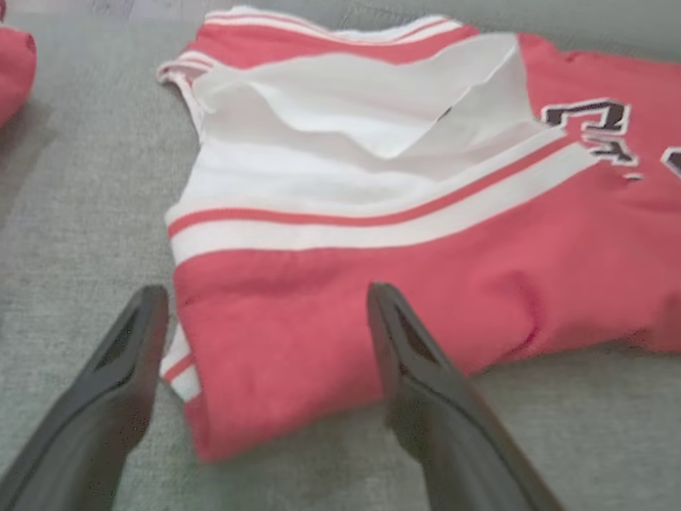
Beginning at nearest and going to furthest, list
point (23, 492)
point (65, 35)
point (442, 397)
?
point (23, 492)
point (442, 397)
point (65, 35)

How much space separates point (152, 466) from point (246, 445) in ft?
0.072

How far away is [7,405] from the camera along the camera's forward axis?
0.341 ft

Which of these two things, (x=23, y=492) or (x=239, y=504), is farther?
(x=239, y=504)

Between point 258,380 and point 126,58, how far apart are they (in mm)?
185

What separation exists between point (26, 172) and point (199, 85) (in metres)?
0.072

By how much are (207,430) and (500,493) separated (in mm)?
63

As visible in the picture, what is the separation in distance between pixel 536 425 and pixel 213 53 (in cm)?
19.8

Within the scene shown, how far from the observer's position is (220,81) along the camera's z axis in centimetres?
18.8

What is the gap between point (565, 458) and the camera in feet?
0.428

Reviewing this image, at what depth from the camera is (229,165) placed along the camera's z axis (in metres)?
0.160

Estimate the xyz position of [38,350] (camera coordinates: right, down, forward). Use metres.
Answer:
(-0.074, 0.024, 0.114)

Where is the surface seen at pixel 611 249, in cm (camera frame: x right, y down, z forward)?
(8.1, -0.2, 16.4)

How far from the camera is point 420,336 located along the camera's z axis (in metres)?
0.092

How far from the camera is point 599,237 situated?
16.7 centimetres

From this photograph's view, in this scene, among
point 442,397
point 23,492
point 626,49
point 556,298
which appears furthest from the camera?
point 626,49

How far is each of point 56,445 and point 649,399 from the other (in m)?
0.150

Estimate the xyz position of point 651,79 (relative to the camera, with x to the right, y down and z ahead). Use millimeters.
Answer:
(189, -108, 331)

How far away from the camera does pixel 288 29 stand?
0.261 metres

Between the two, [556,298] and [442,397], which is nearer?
[442,397]

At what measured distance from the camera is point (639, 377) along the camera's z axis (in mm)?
152

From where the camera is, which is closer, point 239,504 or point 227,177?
point 239,504

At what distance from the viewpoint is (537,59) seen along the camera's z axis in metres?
0.307
